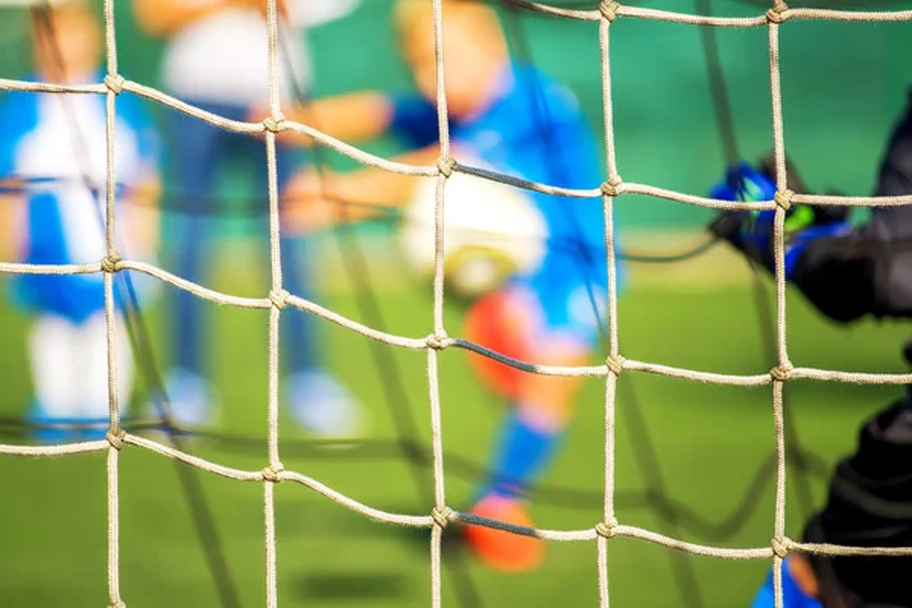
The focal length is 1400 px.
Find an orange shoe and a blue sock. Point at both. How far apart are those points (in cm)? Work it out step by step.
Orange shoe: at (500, 540), depth ≈ 199.4 cm
Blue sock: at (520, 456), depth ≈ 198.1 cm
Gap in the image plane ≈ 12.4 cm
Depth gap = 199.4 − 198.1 = 1.3 cm
Distance = √(gap in the image plane² + depth gap²) = √(12.4² + 1.3²) = 12.5 cm
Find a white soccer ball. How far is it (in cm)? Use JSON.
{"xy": [475, 233], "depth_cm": 196.4}
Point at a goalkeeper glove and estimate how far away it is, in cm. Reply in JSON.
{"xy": [763, 221], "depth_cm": 193.2}
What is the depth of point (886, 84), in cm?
192.4
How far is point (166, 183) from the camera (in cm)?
198.7
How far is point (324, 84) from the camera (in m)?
1.97
